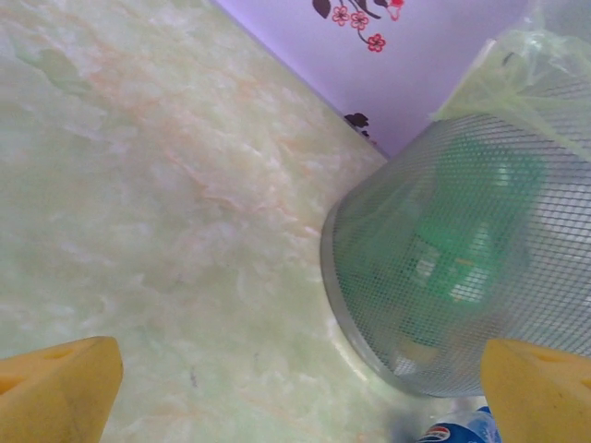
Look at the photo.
From the viewpoint of this photo, the spot at pixel (385, 411) is 28.6cm away.
Along the optical axis, the spot at pixel (209, 17) lies beyond the spot at pixel (509, 46) by 21.5cm.
Looking through the camera, the spot at pixel (249, 106) is about 35.7cm away.
Going straight from the spot at pixel (585, 341) to the spot at pixel (385, 411) covers 15.4cm.
From the viewpoint of this photo, the spot at pixel (114, 363) is 9.2cm away.
Straight-line distance, the spot at pixel (114, 363) to the spot at pixel (249, 106): 30.5cm.
